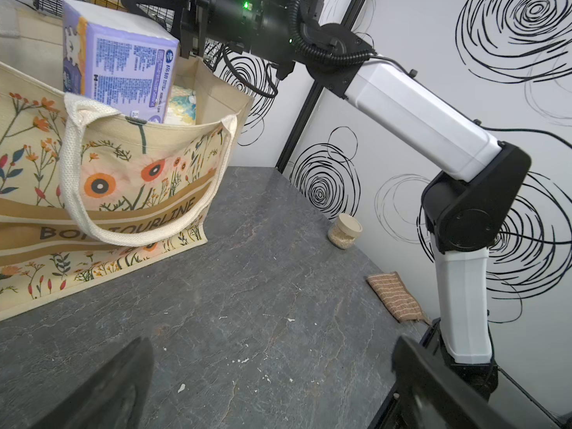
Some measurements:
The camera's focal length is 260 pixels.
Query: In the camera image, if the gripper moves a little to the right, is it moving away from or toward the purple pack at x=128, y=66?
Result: away from
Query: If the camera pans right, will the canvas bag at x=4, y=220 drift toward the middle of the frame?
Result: no
